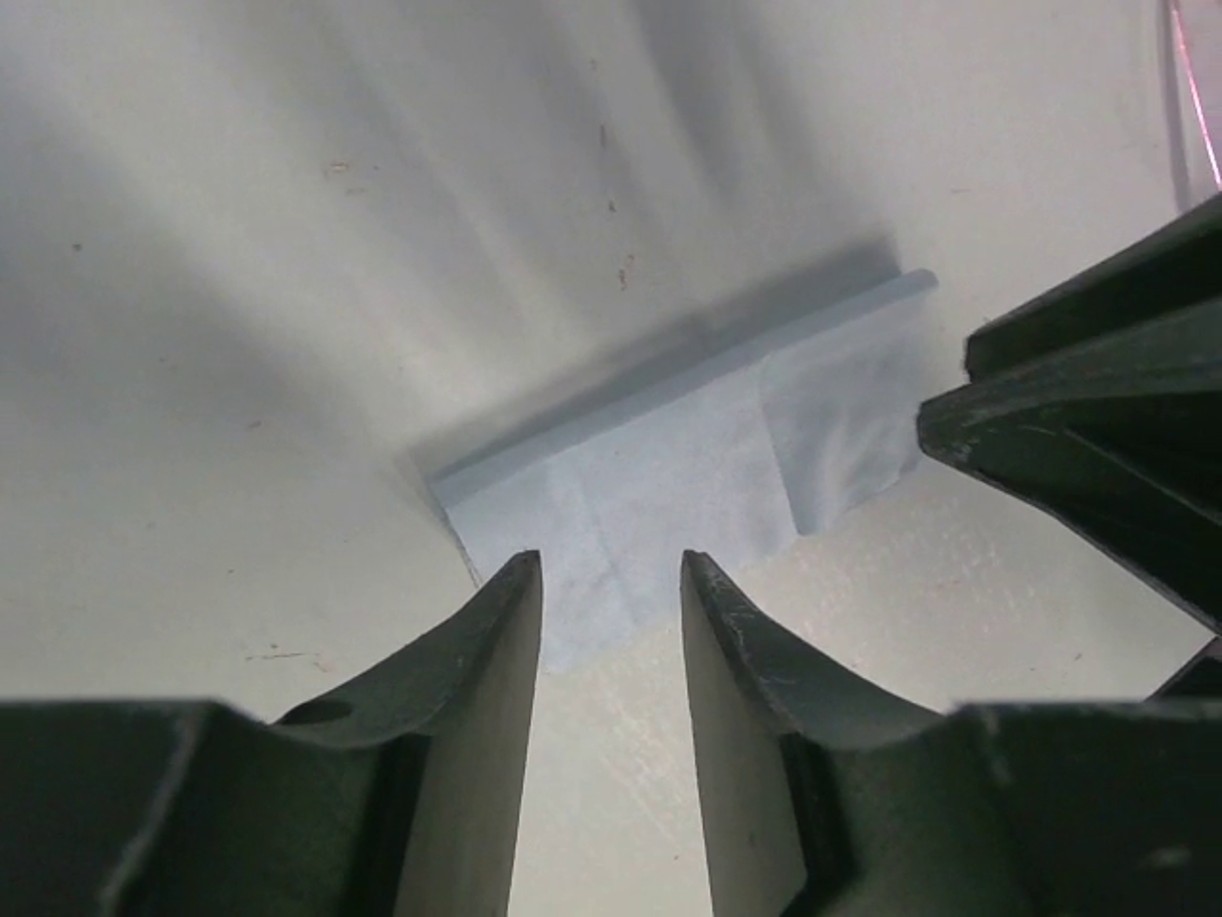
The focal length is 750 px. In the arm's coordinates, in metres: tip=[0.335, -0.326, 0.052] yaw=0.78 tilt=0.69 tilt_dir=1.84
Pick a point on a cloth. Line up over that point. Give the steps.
Cloth: pixel (688, 469)
Where the gripper would land: (551, 495)
Gap right in the image: about 0.037 m
Gap up in the image: about 0.002 m
Image right, in the arm's axes = (cos(yaw), sin(yaw)) = (cos(0.78), sin(0.78)) = (0.711, 0.703)
Image up, in the arm's axes = (-sin(yaw), cos(yaw)) = (-0.703, 0.711)
Move = gap right * image right + gap up * image up = 0.037 * (0.711, 0.703) + 0.002 * (-0.703, 0.711) = (0.025, 0.027) m
Goal = tip + move = (0.335, -0.326) + (0.025, 0.027) = (0.360, -0.299) m
Distance to move = sqrt(0.025^2 + 0.027^2) = 0.037 m
Lined up before moving (within 0.02 m)? 0.037 >= 0.02, so no
